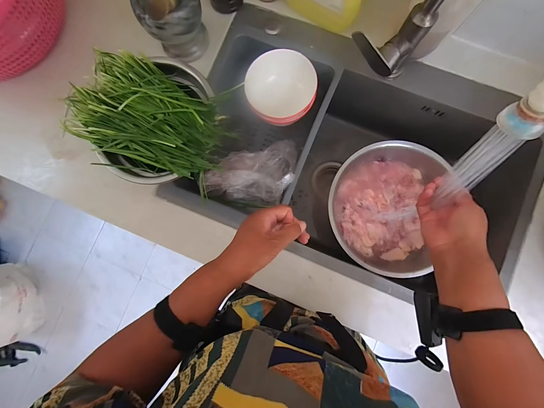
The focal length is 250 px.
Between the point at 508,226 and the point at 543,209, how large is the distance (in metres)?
0.056

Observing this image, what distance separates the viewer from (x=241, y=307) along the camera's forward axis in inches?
18.14

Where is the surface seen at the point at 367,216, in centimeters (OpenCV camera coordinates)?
(22.8, 2.9, 59.2)

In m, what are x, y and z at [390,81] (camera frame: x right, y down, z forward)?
(0.230, -0.236, 0.479)

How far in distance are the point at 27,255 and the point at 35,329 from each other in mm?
403

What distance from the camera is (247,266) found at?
11.82 inches

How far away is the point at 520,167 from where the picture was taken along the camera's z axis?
0.466 metres

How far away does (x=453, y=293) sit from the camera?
0.312 metres

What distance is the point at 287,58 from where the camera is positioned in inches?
19.08

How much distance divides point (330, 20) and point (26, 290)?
1.725 metres

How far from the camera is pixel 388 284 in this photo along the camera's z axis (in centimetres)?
44.8

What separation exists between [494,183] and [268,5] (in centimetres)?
59.2

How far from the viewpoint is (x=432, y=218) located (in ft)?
1.308

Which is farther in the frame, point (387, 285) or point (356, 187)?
point (356, 187)

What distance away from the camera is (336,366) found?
273mm

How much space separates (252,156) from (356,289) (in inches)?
12.50

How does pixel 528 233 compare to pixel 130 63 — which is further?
pixel 528 233

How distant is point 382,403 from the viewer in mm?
245

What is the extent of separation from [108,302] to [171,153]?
1379 millimetres

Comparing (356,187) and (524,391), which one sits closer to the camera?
(524,391)

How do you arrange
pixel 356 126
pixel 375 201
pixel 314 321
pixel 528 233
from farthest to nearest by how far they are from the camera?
pixel 356 126
pixel 375 201
pixel 528 233
pixel 314 321

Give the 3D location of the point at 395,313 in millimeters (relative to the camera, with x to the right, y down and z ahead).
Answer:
(217, 193, 441)

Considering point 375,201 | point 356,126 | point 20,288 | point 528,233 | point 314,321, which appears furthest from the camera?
point 20,288
